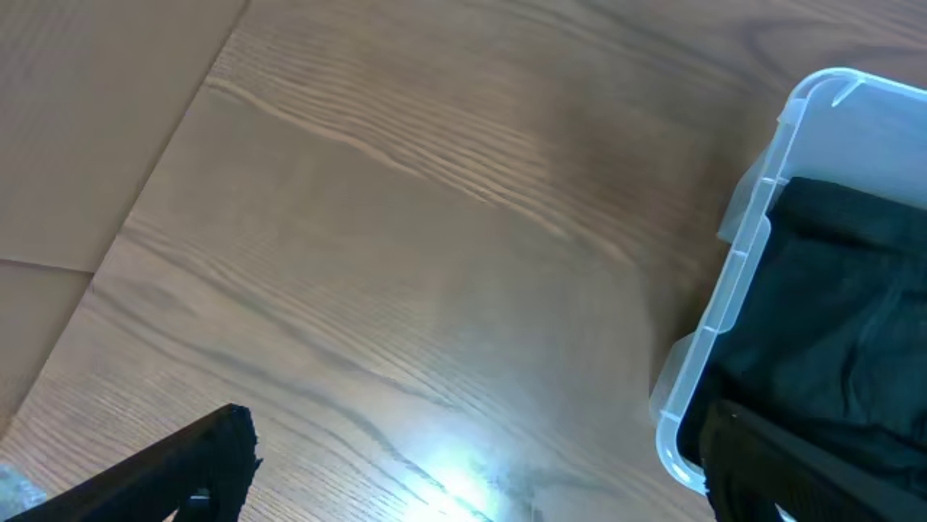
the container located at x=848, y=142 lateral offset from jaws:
Right 28.6 cm
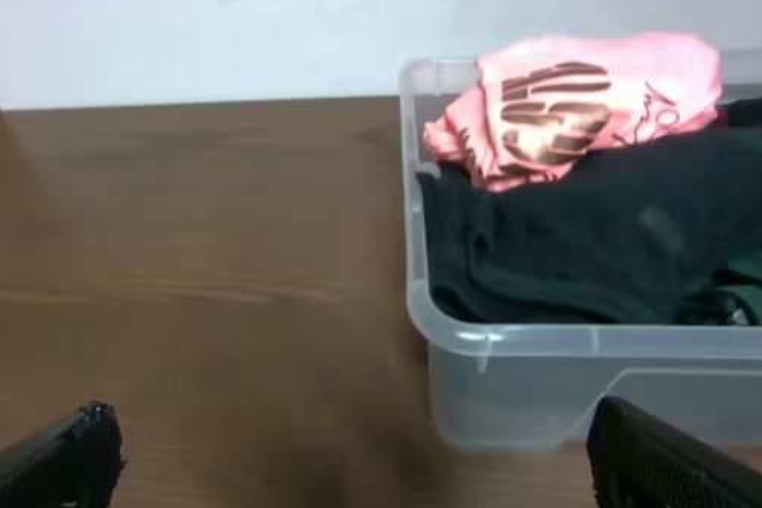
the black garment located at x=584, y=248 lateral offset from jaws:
Right 11.6 cm
